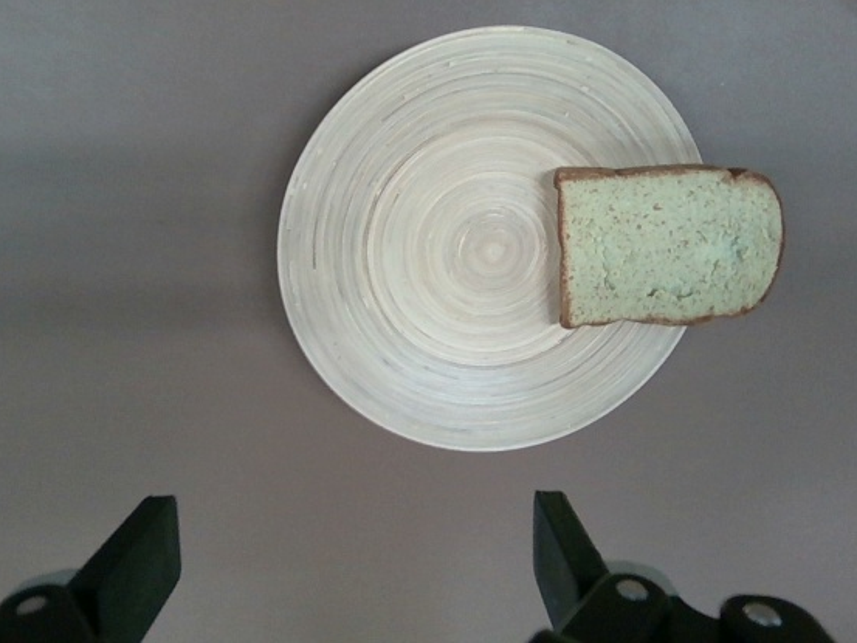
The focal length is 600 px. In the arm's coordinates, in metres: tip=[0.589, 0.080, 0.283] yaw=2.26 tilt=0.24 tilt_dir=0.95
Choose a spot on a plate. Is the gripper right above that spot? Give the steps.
Plate: at (423, 256)
Spot straight below the gripper: (356, 248)
Error right in the image ≈ 0.048 m
Error up in the image ≈ -0.011 m
Image right, in the arm's axes = (cos(yaw), sin(yaw)) = (cos(2.26), sin(2.26)) = (-0.636, 0.772)
Image up, in the arm's axes = (-sin(yaw), cos(yaw)) = (-0.772, -0.636)
Move = error right × image right + error up × image up = 0.048 × (-0.636, 0.772) + (-0.011) × (-0.772, -0.636) = (-0.022, 0.044) m
New position = tip + move = (0.589, 0.080) + (-0.022, 0.044) = (0.567, 0.124) m
Length of the move = √((-0.022)² + 0.044²) = 0.049 m
Lined up (within 0.02 m)? 0.049 ≥ 0.02, so no
